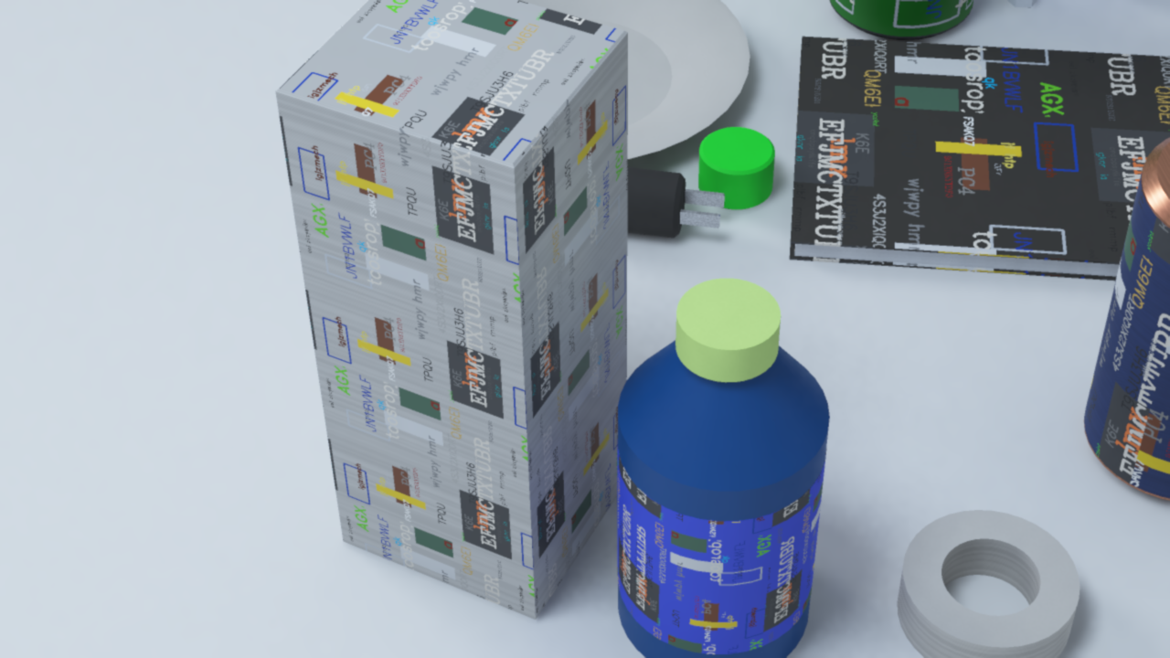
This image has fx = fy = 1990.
Tell me the width of the cylinder at (737, 166) in the real world. (in cm) Roughly is fine.
Around 3 centimeters.
